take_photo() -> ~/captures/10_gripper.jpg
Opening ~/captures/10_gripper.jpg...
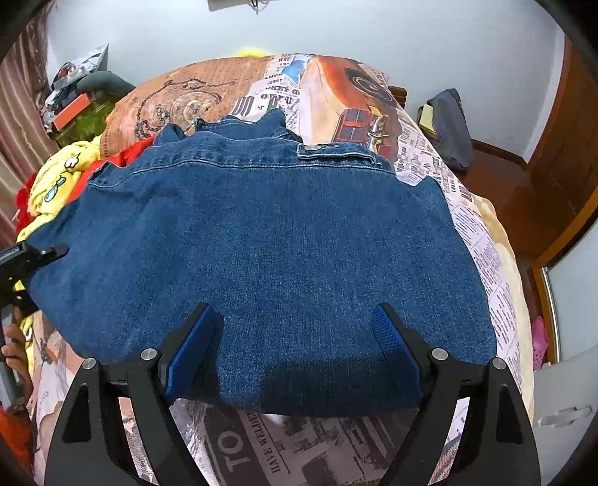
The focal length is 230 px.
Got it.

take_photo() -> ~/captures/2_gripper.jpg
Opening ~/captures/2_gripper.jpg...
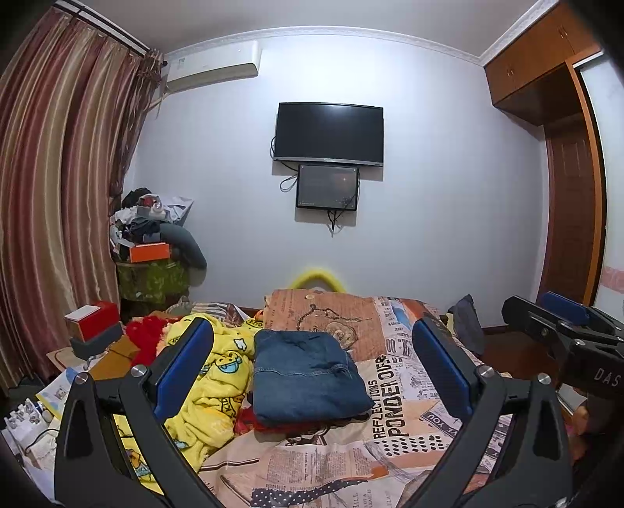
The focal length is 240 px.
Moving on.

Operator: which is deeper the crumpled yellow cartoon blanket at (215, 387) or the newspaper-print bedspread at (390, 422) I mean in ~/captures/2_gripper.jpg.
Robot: crumpled yellow cartoon blanket
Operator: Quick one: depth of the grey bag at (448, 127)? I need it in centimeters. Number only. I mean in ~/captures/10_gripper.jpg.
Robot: 88.9
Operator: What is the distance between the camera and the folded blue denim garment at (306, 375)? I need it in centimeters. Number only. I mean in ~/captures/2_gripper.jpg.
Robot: 47.3
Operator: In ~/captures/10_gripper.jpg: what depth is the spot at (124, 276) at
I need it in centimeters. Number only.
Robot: 12.8
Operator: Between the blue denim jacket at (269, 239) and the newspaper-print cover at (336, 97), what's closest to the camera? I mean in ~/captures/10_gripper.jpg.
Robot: blue denim jacket
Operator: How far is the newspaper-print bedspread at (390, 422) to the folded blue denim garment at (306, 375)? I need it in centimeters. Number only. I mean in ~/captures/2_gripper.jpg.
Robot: 20.9
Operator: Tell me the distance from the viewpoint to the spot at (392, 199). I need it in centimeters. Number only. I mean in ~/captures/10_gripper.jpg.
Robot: 16.7
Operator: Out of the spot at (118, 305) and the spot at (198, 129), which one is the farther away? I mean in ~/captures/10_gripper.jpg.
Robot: spot at (198, 129)
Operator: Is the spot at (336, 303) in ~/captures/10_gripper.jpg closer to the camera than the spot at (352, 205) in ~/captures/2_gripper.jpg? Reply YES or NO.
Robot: YES
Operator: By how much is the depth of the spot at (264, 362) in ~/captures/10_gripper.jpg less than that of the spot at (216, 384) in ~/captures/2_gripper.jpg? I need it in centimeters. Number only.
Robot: 34.6
